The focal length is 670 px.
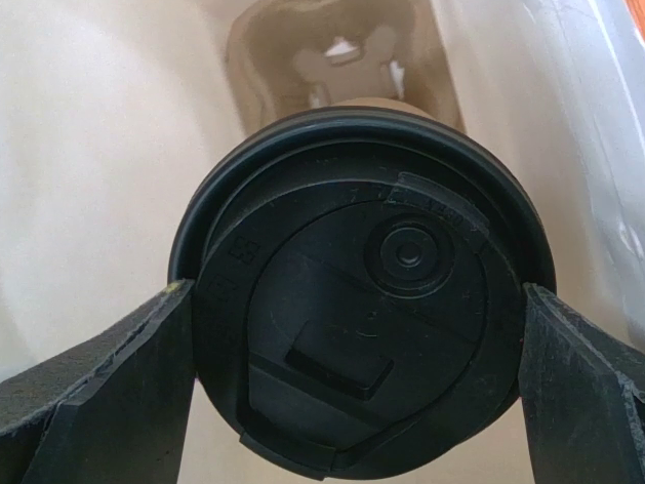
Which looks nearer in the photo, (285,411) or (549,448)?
(549,448)

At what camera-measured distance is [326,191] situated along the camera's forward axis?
0.427 ft

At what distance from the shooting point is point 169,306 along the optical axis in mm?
129

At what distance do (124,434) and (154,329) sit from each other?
0.063 ft

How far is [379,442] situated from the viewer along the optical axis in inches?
5.83

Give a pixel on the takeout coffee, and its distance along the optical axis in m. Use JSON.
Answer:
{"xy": [362, 293], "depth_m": 0.138}

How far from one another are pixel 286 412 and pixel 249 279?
0.107 ft

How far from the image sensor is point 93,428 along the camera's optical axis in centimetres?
9.1

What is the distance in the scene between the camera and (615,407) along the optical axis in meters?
0.09

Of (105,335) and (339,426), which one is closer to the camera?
(105,335)

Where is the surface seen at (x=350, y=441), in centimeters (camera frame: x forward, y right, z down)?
(15.1, 0.6, 4.5)

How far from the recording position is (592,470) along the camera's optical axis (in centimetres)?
9.9

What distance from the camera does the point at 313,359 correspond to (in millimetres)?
144

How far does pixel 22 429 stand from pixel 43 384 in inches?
0.74

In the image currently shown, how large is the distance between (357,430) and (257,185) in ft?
0.19

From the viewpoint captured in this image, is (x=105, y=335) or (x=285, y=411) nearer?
(x=105, y=335)

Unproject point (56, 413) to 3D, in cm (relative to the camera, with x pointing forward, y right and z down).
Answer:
(8.2, -3.2, 2.0)

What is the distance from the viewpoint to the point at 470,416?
0.15m

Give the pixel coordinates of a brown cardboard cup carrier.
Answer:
(339, 25)
